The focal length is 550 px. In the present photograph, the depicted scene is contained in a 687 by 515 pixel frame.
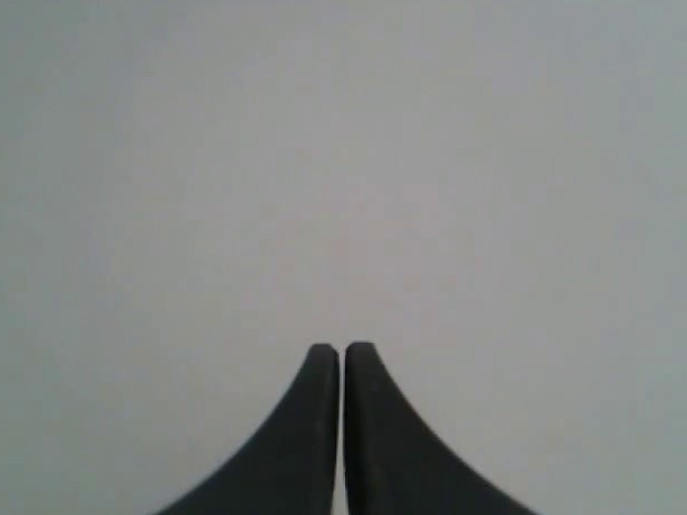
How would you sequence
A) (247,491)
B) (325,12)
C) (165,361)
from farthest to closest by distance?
(325,12), (165,361), (247,491)

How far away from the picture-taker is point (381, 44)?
0.35 m

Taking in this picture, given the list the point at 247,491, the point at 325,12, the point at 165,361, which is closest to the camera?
the point at 247,491

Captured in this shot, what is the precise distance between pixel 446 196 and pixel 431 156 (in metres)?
0.03

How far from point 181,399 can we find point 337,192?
14.9 cm

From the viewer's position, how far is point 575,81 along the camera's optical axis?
0.35 meters

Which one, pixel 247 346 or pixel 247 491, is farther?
pixel 247 346

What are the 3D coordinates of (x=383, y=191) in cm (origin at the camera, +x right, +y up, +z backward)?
(2.5, 4.0, -33.7)

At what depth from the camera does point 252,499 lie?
6.5cm

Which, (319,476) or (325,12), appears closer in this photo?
(319,476)

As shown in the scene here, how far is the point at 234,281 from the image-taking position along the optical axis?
326mm

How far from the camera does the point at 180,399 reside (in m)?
0.32

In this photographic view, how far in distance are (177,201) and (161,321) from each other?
70mm

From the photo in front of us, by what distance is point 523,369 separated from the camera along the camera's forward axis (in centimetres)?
32.9

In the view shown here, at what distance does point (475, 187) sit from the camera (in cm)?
34.0

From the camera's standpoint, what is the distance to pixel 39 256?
0.32 meters

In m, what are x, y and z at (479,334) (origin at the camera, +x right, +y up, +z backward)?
(0.080, -0.045, -0.330)

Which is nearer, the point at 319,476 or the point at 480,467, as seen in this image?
the point at 319,476

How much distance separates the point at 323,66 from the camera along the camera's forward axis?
0.34 m

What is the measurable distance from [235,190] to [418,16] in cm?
16.3

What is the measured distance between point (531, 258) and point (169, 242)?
21.7 cm

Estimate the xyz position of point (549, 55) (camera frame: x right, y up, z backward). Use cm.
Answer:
(13.2, 13.0, -35.3)

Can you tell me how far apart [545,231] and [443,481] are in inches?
11.60
